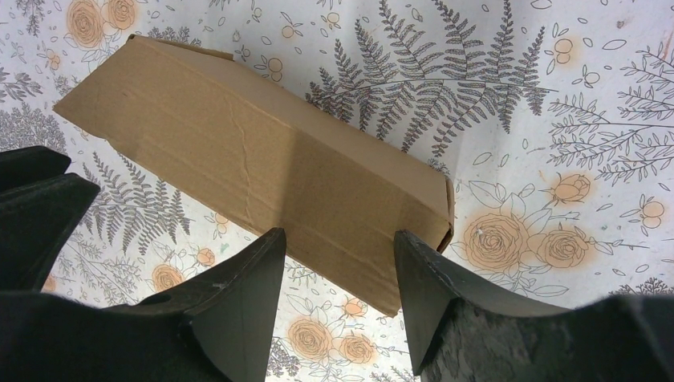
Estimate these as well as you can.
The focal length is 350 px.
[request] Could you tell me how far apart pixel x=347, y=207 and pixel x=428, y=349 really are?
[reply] around 2.9 inches
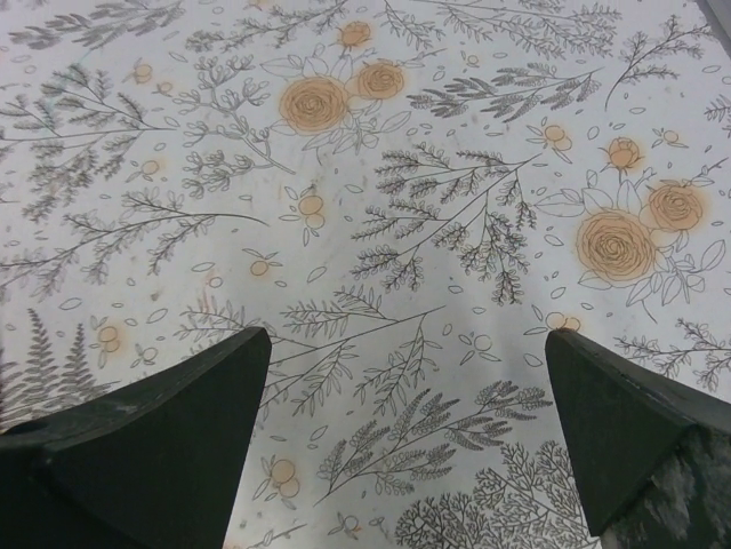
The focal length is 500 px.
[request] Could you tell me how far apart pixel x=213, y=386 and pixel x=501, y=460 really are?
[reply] around 5.7 inches
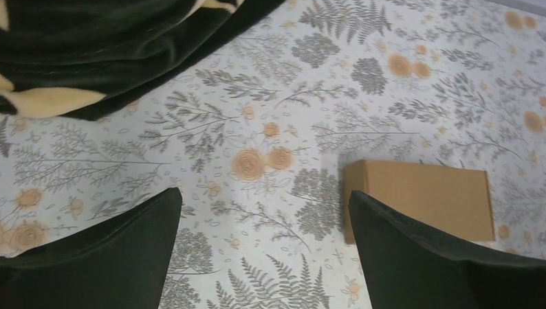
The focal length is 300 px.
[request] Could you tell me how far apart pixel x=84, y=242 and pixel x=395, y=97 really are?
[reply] around 17.6 inches
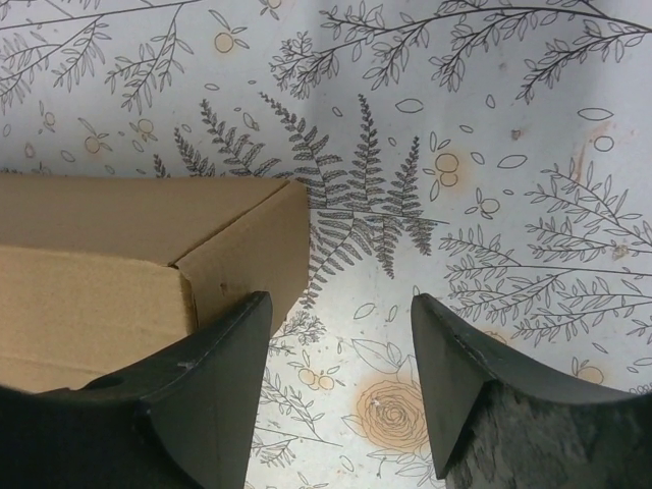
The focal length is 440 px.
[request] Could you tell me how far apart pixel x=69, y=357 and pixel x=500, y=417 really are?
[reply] around 5.0 inches
